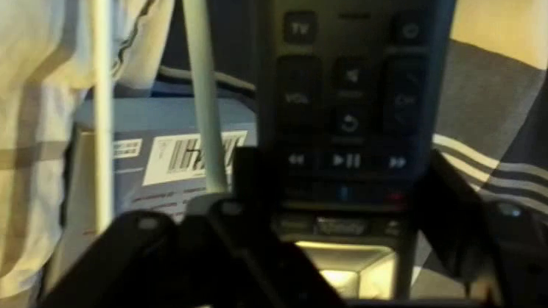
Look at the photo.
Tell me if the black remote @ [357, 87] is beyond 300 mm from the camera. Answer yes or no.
no
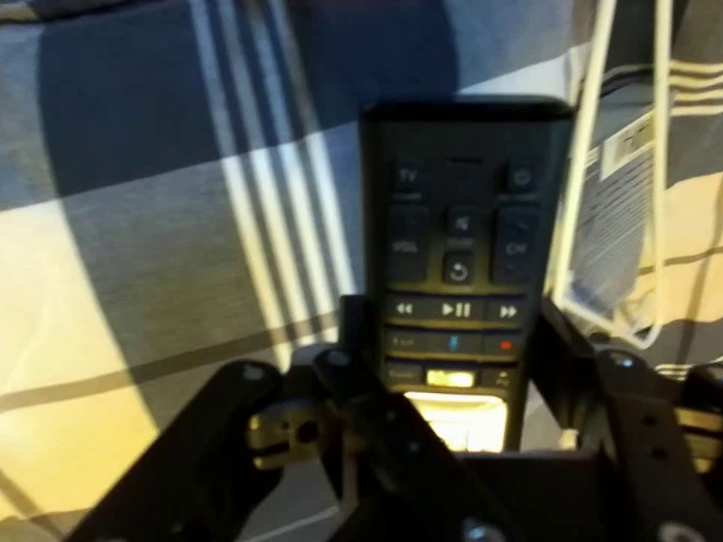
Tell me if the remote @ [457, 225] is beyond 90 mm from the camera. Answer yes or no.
yes
